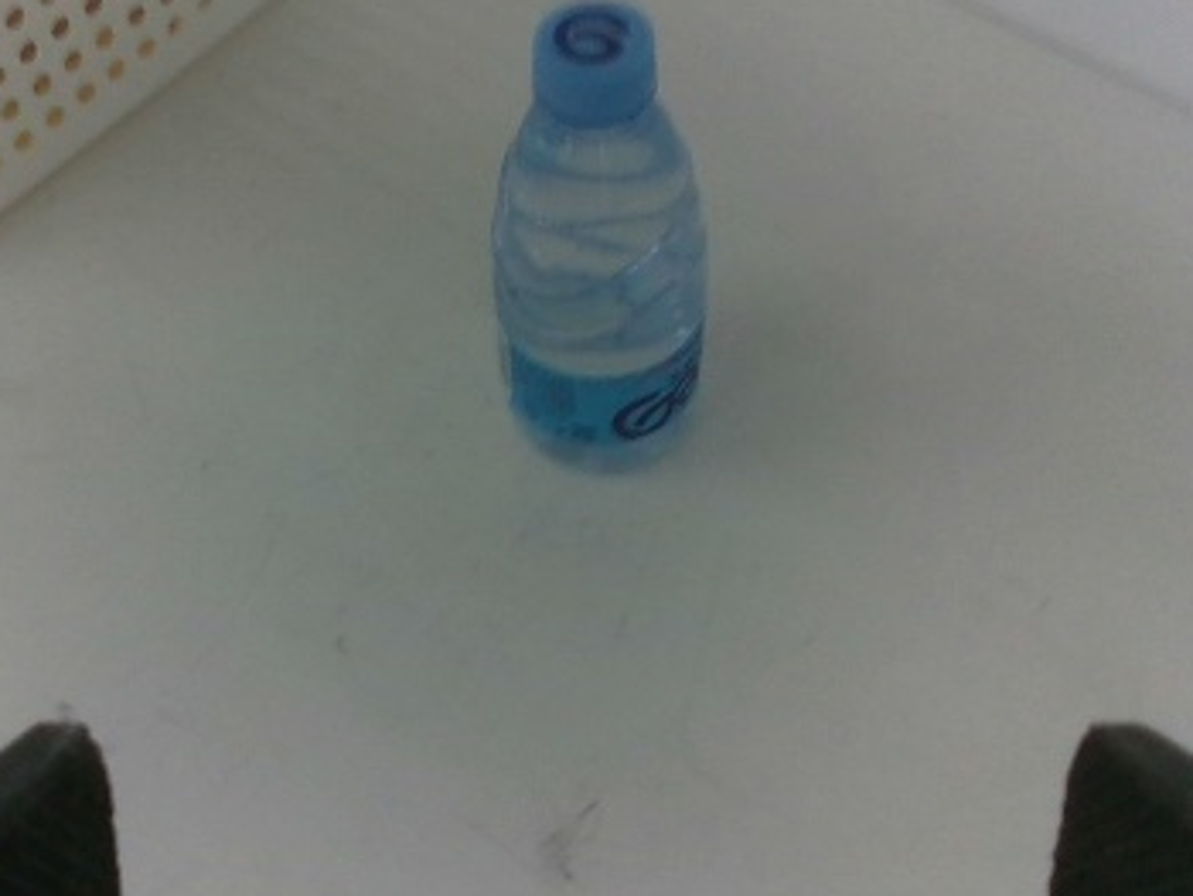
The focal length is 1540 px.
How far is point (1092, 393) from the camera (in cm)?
53.6
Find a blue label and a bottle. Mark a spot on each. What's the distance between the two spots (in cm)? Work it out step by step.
Blue label: pixel (618, 410), depth ≈ 49.1 cm
Bottle: pixel (594, 206), depth ≈ 42.2 cm
Difference across the image ≈ 5.7 cm
Depth difference = 49.1 − 42.2 = 6.9 cm
Straight-line distance = √(difference across the image² + depth difference²) = √(5.7² + 6.9²) = 8.9 cm
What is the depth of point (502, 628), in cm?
49.6
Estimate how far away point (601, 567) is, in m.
0.506
